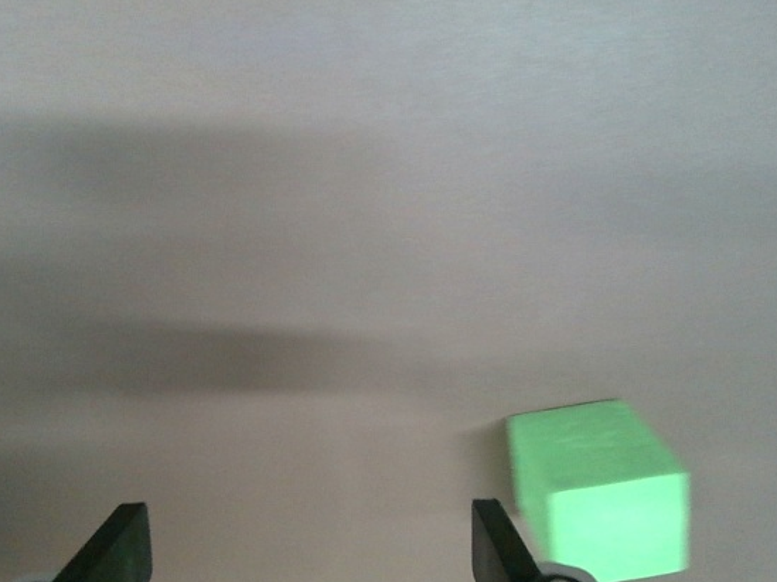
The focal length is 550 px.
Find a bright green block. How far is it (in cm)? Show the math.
Position in the image: (602, 489)
Opposite edges: (590, 404), (616, 581)
Span in the image = √((616 - 590)² + (581 - 404)²) = 179 px
Actual span ≈ 8.3 cm
Distance = focal length × actual span / span in the image = 550 × 8.3 / 179 = 25.5 cm
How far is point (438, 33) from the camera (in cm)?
22.0
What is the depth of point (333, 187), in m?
0.242
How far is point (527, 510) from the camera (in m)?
0.282
